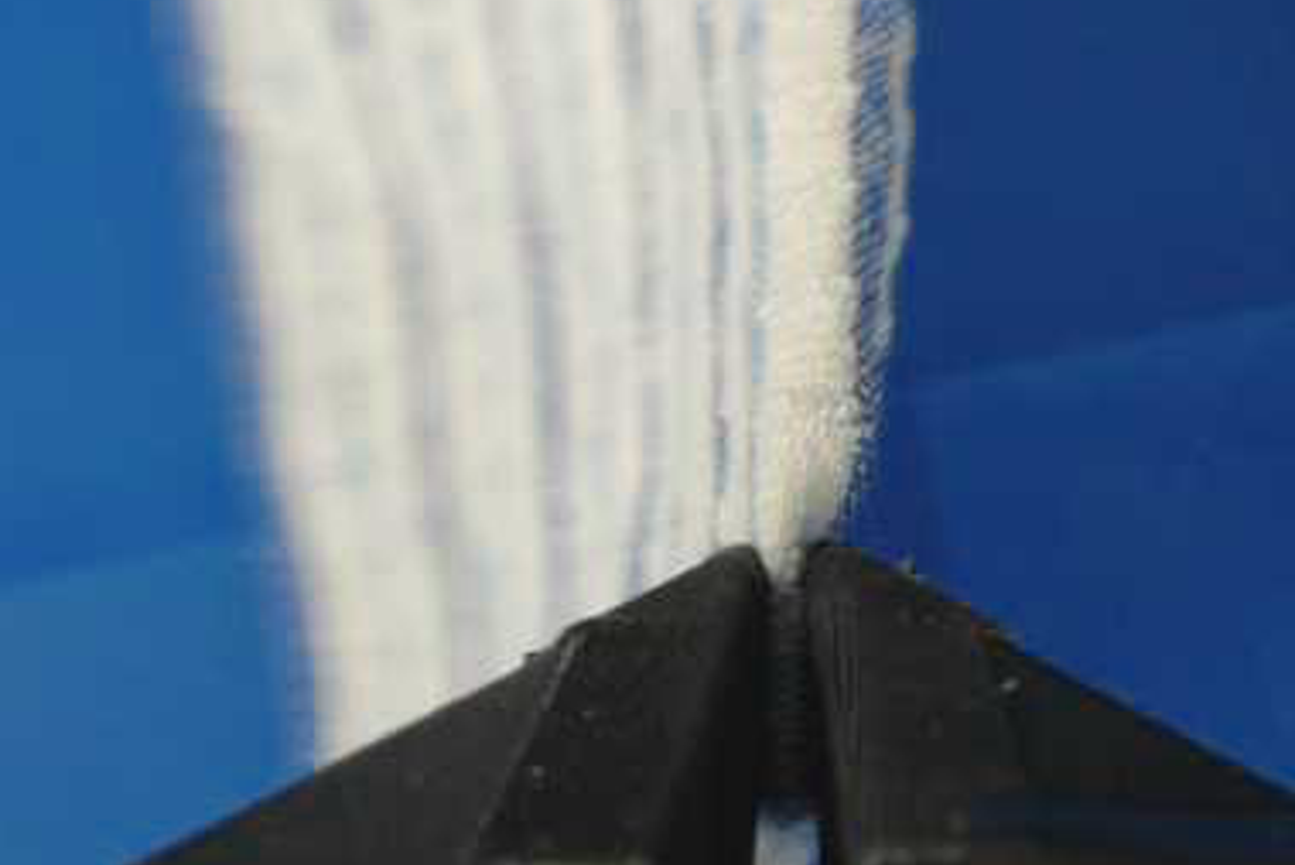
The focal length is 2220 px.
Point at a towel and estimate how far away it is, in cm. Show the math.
Location: (572, 152)
Endpoints: (229, 211), (903, 76)
Size in the image = sqrt((903 - 229)^2 + (211 - 76)^2) = 687 px
True size: about 9.7 cm
Depth = focal length * true size / size in the image = 2220 * 9.7 / 687 = 31.3 cm
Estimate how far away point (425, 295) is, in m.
0.304
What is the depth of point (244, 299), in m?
0.309
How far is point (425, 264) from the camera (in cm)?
30.5
